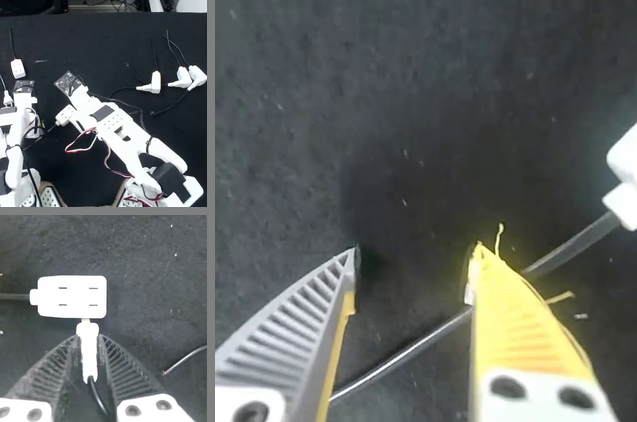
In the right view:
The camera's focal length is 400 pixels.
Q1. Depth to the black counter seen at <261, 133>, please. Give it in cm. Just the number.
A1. 11.9

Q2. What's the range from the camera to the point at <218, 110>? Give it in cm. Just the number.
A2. 11.5

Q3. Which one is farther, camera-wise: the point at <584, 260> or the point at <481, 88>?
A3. point at <584, 260>

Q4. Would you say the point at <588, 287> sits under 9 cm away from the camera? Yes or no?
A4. no

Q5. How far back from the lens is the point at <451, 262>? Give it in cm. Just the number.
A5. 13.7

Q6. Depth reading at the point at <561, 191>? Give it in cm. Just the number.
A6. 12.9

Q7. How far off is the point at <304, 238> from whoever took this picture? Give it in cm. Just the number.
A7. 13.1

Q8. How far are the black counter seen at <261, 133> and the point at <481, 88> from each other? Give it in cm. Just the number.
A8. 6.7

